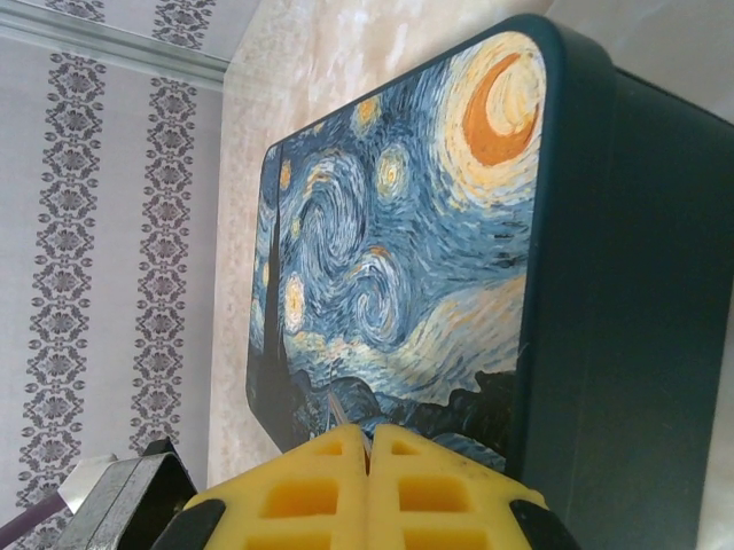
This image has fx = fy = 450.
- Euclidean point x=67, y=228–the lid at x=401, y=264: 702mm.
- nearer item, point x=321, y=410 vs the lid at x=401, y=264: The lid at x=401, y=264.
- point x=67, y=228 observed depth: 649mm.
